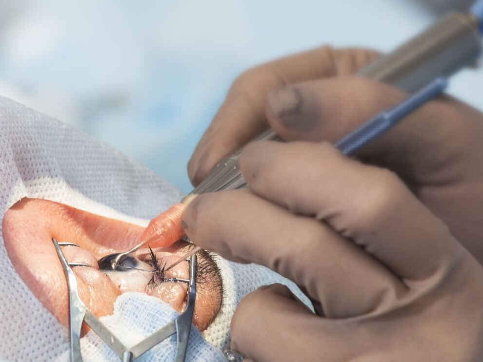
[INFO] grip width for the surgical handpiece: 18 mm
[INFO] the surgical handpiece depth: 292 mm
